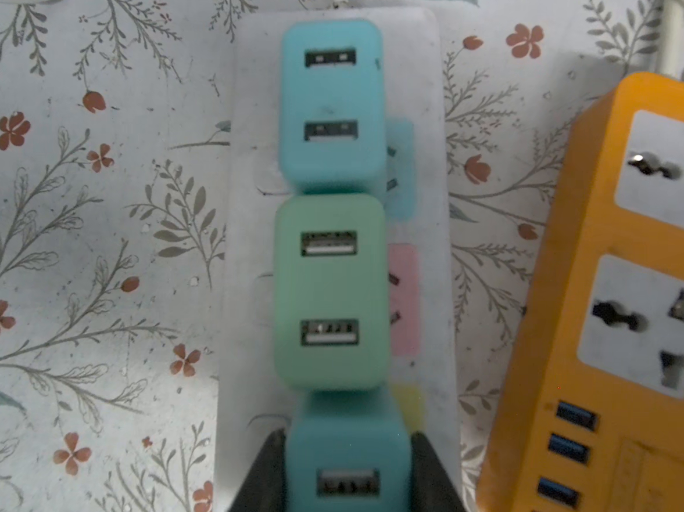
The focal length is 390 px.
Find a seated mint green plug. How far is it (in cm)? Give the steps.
Position in the image: (328, 289)
Edges: (273, 294), (388, 292)
Size in pixels = sqrt((388 - 273)**2 + (294 - 292)**2) = 115 px
Physical size ~ 2.5 cm
Distance from the camera = focal length * physical size / size in pixels = 390 * 2.5 / 115 = 8.5 cm
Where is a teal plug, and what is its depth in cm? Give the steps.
Position in the image: (346, 494)
Edges: (286, 487), (409, 487)
Size in pixels = 409 - 286 = 123 px
Physical size ~ 2.5 cm
Distance from the camera = focal length * physical size / size in pixels = 390 * 2.5 / 123 = 7.9 cm
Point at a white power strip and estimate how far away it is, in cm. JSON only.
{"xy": [243, 193], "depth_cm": 13.8}
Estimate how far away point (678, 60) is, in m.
0.170
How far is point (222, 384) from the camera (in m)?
0.128
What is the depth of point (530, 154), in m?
0.166
